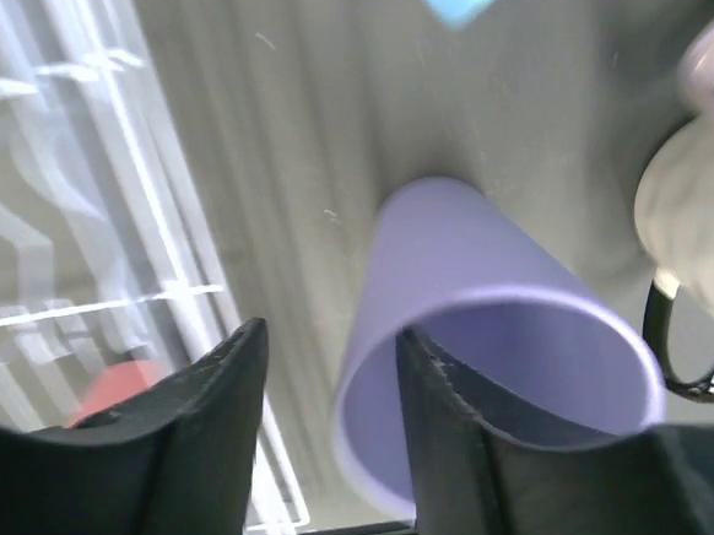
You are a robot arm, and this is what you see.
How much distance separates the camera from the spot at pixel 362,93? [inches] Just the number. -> 8.3
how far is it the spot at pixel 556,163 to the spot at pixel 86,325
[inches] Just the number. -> 10.3
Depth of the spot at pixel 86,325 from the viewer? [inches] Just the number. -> 10.4
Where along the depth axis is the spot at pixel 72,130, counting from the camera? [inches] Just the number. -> 8.5
